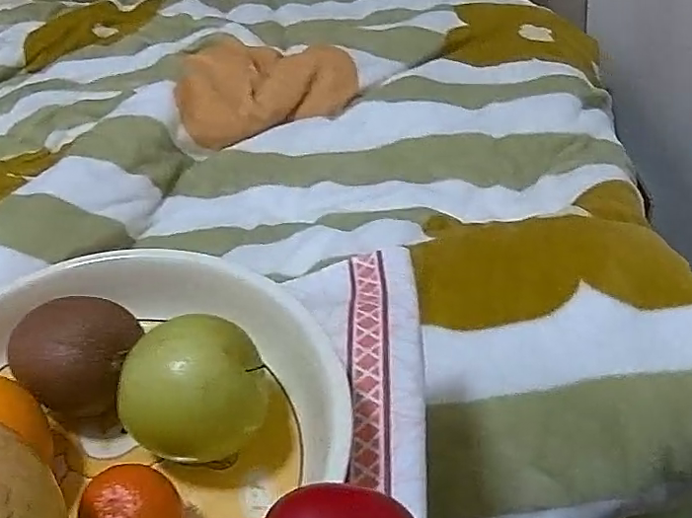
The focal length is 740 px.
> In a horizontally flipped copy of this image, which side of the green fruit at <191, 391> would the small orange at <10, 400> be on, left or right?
Right
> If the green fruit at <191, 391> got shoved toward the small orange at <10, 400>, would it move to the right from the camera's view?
No
